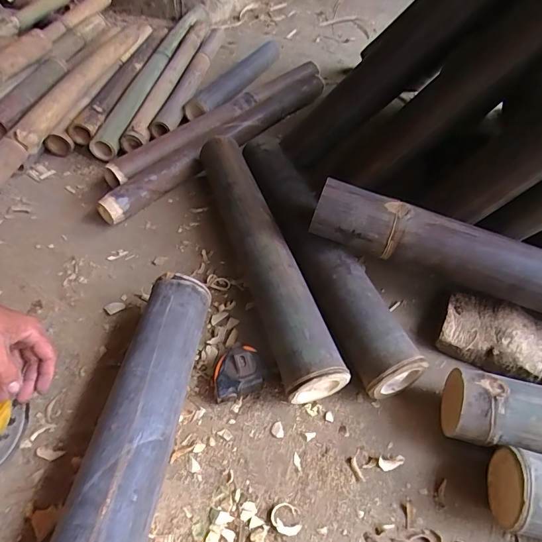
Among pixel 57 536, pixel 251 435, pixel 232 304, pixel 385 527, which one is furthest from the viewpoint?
pixel 232 304

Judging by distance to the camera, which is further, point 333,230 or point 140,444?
point 333,230

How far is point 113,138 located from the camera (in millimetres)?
778

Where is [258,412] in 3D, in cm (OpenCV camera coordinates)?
(-1.5, 17.5, 47.6)

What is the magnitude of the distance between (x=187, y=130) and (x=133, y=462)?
0.649m

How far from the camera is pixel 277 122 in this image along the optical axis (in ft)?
2.946

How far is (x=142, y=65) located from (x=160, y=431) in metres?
0.961

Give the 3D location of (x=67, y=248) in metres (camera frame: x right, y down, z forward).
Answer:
(-0.338, -0.038, 0.640)

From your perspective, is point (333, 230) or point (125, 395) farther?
point (333, 230)

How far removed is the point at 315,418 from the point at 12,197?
2.146ft

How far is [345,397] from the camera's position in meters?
0.488

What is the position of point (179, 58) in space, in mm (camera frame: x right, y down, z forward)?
(-254, -589, 1070)

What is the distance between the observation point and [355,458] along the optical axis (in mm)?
444

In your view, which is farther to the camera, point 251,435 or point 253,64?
point 253,64

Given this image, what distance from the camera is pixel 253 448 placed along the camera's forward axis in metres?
0.450

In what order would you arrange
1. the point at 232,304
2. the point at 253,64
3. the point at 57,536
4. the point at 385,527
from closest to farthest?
the point at 57,536 < the point at 385,527 < the point at 232,304 < the point at 253,64

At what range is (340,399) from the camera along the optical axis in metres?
0.486

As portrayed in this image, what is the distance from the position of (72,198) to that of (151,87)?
40.3 cm

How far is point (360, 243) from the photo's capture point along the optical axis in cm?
52.3

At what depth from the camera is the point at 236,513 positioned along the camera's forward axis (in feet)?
1.343

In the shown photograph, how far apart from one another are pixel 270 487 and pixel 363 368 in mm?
169

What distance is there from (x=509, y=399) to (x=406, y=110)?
36.7cm

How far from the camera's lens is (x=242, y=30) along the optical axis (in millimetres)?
1581
